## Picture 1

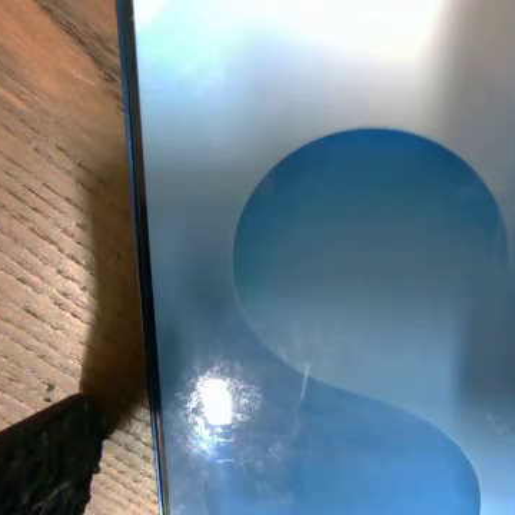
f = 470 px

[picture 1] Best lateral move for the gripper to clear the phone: left.
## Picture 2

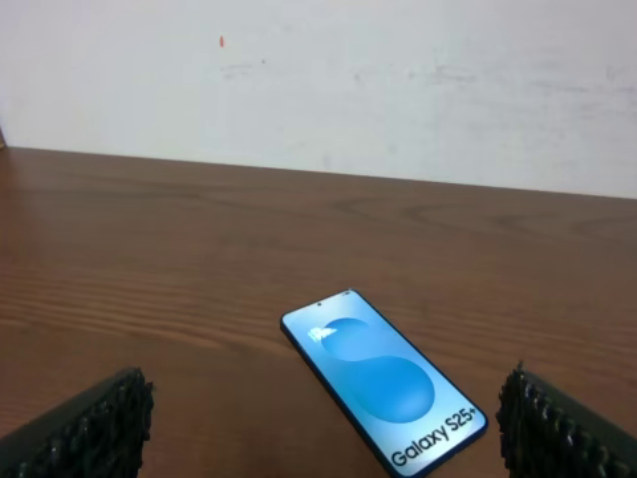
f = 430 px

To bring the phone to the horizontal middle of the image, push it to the left.
